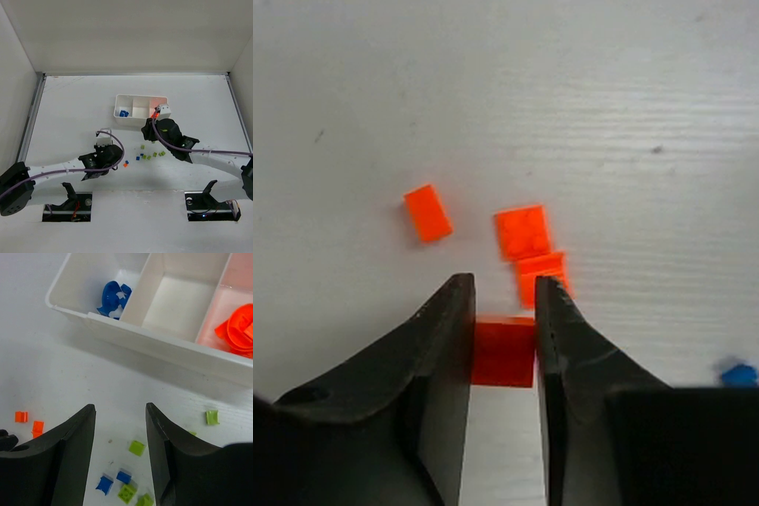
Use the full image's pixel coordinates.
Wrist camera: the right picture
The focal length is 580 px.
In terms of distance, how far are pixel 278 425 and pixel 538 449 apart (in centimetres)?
16.3

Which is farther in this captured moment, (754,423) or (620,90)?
(620,90)

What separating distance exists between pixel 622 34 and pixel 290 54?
10.8cm

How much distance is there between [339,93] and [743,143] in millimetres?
135

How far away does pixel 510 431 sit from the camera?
190 millimetres

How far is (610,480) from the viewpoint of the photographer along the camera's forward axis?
3.6 centimetres

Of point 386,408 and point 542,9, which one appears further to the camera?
point 542,9

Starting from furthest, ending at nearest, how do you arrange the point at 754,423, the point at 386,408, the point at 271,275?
the point at 271,275 → the point at 386,408 → the point at 754,423

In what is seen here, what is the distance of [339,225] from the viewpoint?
0.18 metres

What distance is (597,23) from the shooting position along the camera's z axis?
7.41 inches

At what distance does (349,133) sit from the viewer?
0.606 feet

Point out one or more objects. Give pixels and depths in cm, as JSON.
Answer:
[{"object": "bench", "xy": [281, 40], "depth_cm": 18.3}]

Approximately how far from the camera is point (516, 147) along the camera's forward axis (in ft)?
0.62

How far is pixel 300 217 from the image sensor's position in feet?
0.61

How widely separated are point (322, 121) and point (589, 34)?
91 mm

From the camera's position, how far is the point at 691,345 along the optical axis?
0.19m

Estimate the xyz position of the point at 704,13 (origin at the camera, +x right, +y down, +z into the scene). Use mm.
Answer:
(68, -82, 190)

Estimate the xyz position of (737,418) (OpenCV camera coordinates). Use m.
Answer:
(0.013, 0.009, 0.032)
